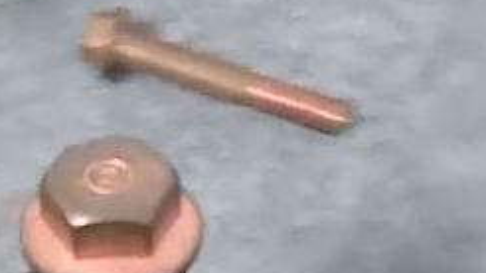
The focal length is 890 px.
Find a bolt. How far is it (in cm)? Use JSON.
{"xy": [117, 46], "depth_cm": 23.9}
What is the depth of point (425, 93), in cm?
24.4
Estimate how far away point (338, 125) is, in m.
0.236
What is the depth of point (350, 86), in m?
0.246
